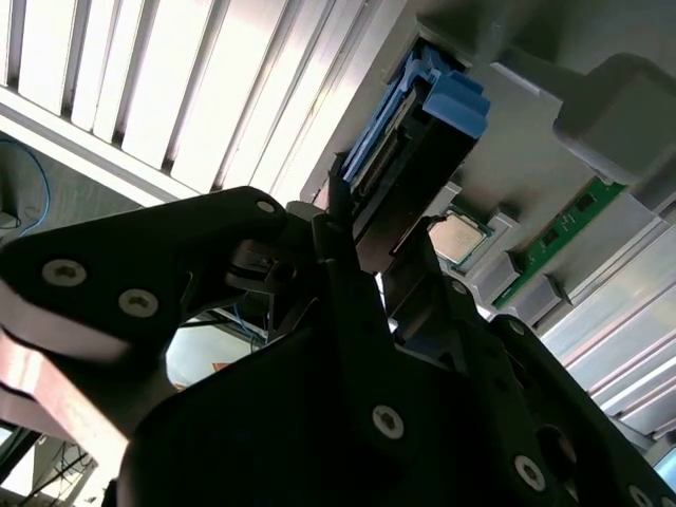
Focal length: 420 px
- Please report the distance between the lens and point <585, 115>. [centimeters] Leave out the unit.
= 11.6
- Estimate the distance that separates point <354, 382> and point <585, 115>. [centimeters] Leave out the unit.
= 10.1
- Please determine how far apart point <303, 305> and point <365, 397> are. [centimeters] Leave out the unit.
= 4.0
